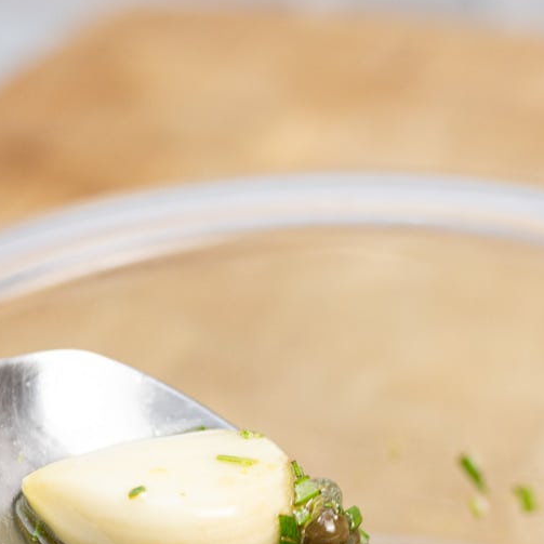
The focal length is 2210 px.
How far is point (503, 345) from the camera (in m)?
0.299
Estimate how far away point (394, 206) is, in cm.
28.6
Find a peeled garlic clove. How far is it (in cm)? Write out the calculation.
Pixel: (170, 502)
Edge pixels: (28, 502), (291, 502)
Apparent size = 291 − 28 = 263 px
True size ≈ 2.8 cm
Distance = focal length × true size ÷ apparent size = 2210 × 2.8 ÷ 263 = 23.5 cm
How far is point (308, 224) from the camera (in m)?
0.290
